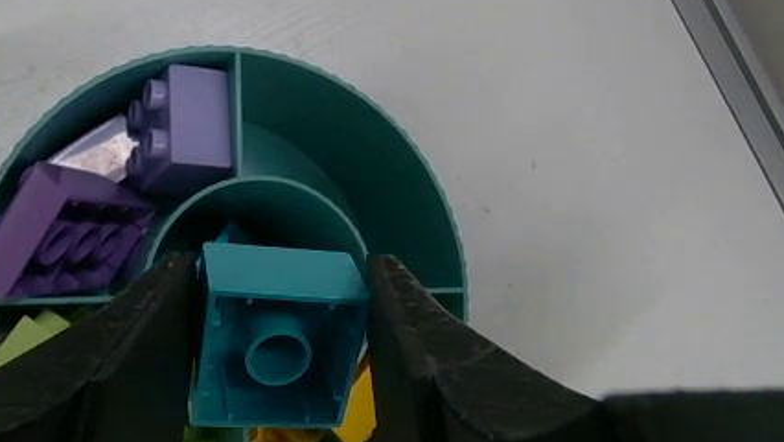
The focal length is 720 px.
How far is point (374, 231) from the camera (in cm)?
28.1
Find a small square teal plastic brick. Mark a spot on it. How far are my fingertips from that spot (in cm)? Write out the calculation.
Where the fingertips would meet: at (278, 269), depth ≈ 14.9 cm
Small square teal plastic brick: at (288, 308), depth ≈ 14.3 cm
Forward = object depth − fingertip depth = 14.3 − 14.9 = -0.6 cm
Right of the fingertips ≈ 0.2 cm
Down from the fingertips ≈ 0.7 cm
Distance = √(forward² + right² + down²) = √((-0.6)² + 0.2² + 0.7²) = 0.9 cm
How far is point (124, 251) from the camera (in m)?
0.22
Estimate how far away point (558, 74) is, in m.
0.38
